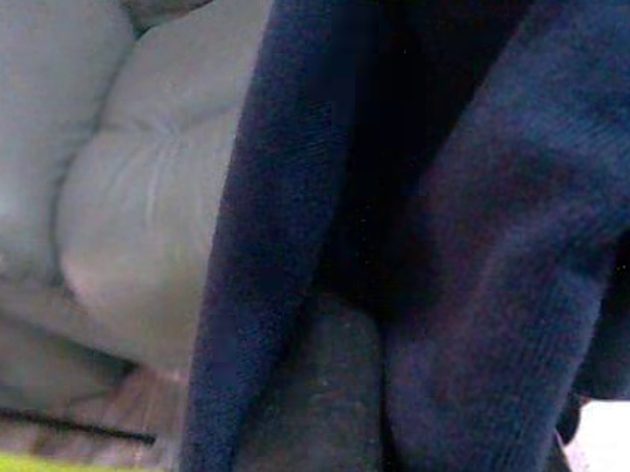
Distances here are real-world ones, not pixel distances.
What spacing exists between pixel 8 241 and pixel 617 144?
2.422ft

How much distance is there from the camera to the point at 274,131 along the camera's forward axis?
0.227 feet

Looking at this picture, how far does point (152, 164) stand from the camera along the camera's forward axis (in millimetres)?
713

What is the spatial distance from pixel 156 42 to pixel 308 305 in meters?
0.943

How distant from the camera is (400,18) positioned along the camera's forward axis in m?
0.070

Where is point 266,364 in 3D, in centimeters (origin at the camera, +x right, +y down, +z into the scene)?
(-0.5, 1.5, 6.8)

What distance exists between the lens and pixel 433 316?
0.198 ft

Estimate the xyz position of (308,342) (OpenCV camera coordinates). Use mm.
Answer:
(-1, 12, 69)

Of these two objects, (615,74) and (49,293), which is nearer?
(615,74)

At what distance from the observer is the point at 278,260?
0.227 feet

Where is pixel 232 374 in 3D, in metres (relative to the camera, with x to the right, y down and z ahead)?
(-0.009, 0.016, 0.068)

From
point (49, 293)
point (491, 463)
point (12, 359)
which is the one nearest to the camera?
point (491, 463)

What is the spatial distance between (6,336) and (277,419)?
37.83 inches

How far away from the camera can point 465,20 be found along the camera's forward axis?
2.58 inches

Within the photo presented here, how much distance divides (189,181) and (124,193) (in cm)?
8.8

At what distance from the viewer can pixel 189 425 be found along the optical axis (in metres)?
0.071

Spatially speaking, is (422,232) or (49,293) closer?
(422,232)

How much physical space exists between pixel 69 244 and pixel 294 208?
709mm

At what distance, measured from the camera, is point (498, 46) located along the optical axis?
6.5 centimetres

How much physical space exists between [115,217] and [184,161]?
102mm

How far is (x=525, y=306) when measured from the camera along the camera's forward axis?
53mm

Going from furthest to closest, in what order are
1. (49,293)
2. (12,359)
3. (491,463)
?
(12,359), (49,293), (491,463)
